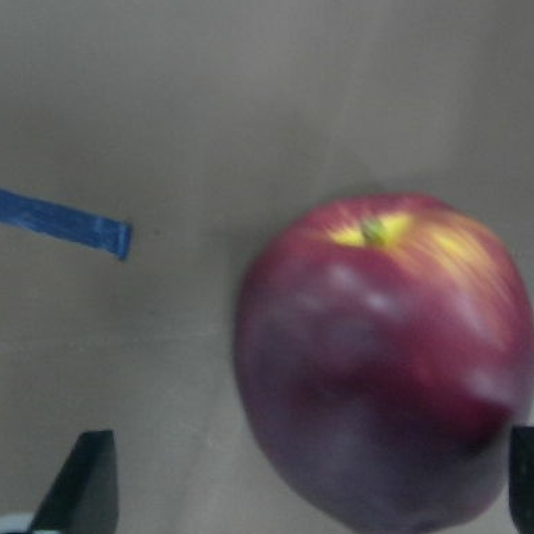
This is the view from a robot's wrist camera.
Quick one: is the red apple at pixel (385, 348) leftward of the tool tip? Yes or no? no
